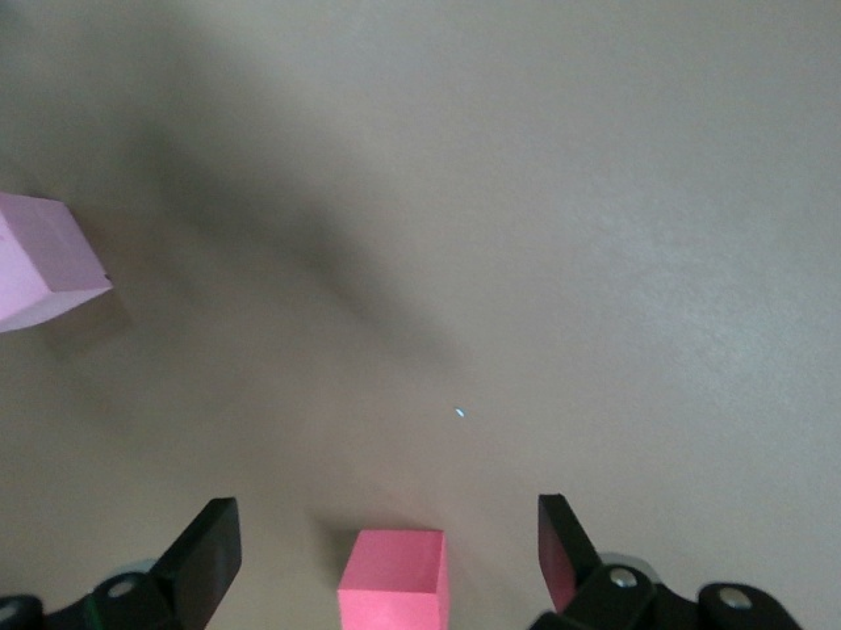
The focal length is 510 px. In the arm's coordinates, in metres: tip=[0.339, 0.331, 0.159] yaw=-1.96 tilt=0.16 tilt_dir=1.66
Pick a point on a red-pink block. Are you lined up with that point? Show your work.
Red-pink block: at (390, 578)
Spot straight below the gripper: (439, 364)
Offset right in the picture: about -0.024 m
Offset up in the picture: about -0.118 m
Picture right, in the arm's axes = (cos(yaw), sin(yaw)) = (cos(-1.96), sin(-1.96)) = (-0.379, -0.925)
Picture up, in the arm's axes = (-sin(yaw), cos(yaw)) = (0.925, -0.379)
Move = offset right * picture right + offset up * picture up = -0.024 * (-0.379, -0.925) + (-0.118) * (0.925, -0.379) = (-0.100, 0.067) m
Target = tip + move = (0.339, 0.331) + (-0.100, 0.067) = (0.239, 0.398) m
Distance to move = sqrt((-0.100)^2 + 0.067^2) = 0.120 m
Lined up (within 0.02 m)? 0.120 >= 0.02, so no
